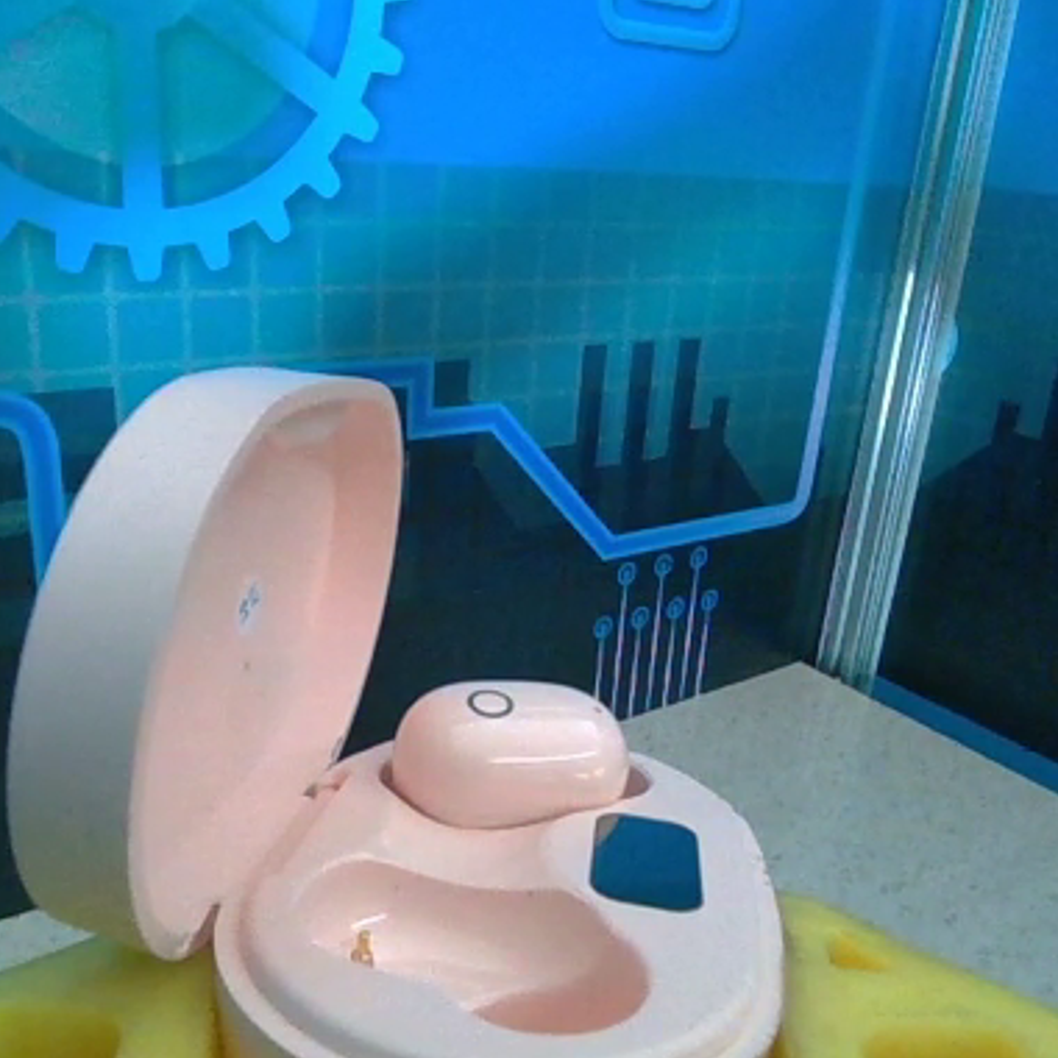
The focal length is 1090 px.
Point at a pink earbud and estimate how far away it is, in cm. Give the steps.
Pixel: (494, 753)
Opposite edges: (393, 755), (627, 755)
Size in the image = 627 - 393 = 234 px
True size ≈ 2.0 cm
Distance from the camera = focal length · true size / size in the image = 1090 · 2.0 / 234 = 9.3 cm
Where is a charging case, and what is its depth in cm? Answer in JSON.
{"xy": [494, 1031], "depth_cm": 6.1}
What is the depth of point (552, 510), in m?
0.735
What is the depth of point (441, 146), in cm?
59.8
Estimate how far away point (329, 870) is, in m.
0.077
